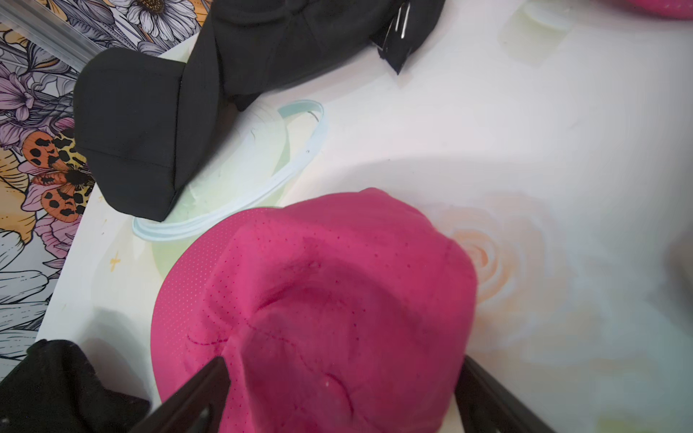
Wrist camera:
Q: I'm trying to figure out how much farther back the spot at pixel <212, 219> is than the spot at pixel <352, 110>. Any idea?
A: 3.9 centimeters
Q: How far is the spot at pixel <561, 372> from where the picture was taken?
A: 10.1 centimeters
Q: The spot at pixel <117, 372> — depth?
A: 23.2 centimeters
